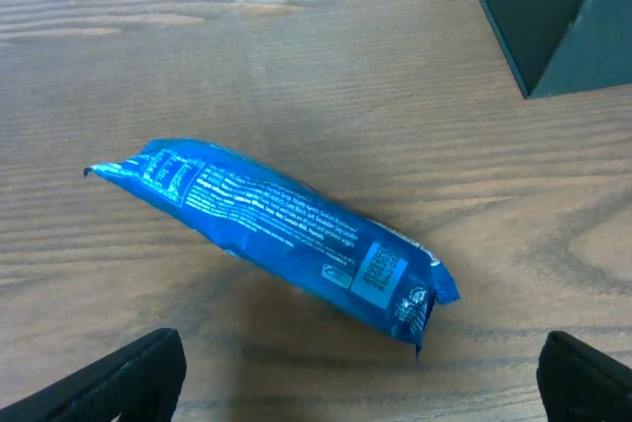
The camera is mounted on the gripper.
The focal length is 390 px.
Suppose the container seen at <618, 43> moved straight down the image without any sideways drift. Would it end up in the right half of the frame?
Yes.
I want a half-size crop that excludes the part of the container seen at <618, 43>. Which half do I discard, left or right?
Right.
